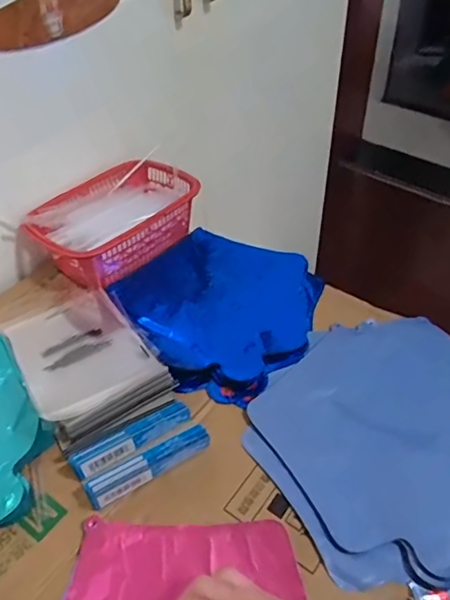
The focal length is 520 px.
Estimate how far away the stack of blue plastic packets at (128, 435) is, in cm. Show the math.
Opposite edges: (73, 471), (188, 408)
Actual span ≈ 12.0 cm
Span in the image = √((188 − 73)² + (471 − 408)²) = 131 px
Distance from the camera = focal length × actual span / span in the image = 520 × 12.0 / 131 = 47.6 cm
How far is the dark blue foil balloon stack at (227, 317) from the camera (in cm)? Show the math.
Opposite edges: (162, 363), (306, 258)
Actual span ≈ 21.2 cm
Span in the image = √((306 − 162)² + (363 − 258)²) = 178 px
Distance from the camera = focal length × actual span / span in the image = 520 × 21.2 / 178 = 61.9 cm
